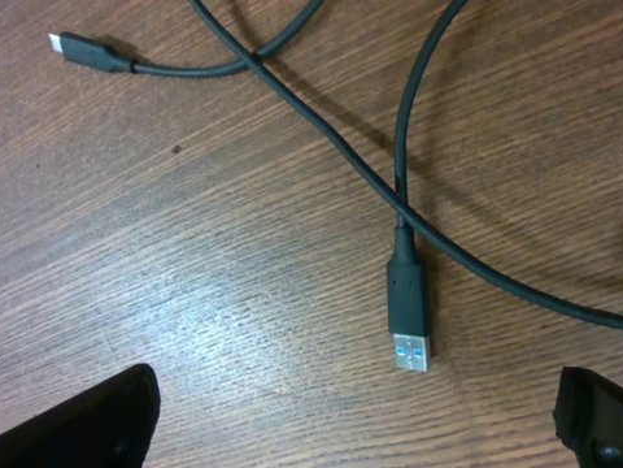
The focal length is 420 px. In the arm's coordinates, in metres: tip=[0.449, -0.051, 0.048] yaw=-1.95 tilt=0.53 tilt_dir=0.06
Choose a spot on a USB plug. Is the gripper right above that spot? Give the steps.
USB plug: at (408, 286)
Spot straight below the gripper: (401, 342)
Error right in the image ≈ 0.002 m
Error up in the image ≈ 0.018 m
Image right, in the arm's axes = (cos(yaw), sin(yaw)) = (cos(-1.95), sin(-1.95)) = (-0.370, -0.929)
Image up, in the arm's axes = (-sin(yaw), cos(yaw)) = (0.929, -0.370)
Move = error right × image right + error up × image up = 0.002 × (-0.370, -0.929) + 0.018 × (0.929, -0.370) = (0.016, -0.009) m
Goal = tip + move = (0.449, -0.051) + (0.016, -0.009) = (0.465, -0.060) m
Distance to move = √(0.016² + (-0.009)²) = 0.018 m
Lined up (within 0.02 m)? 0.018 < 0.02, so yes
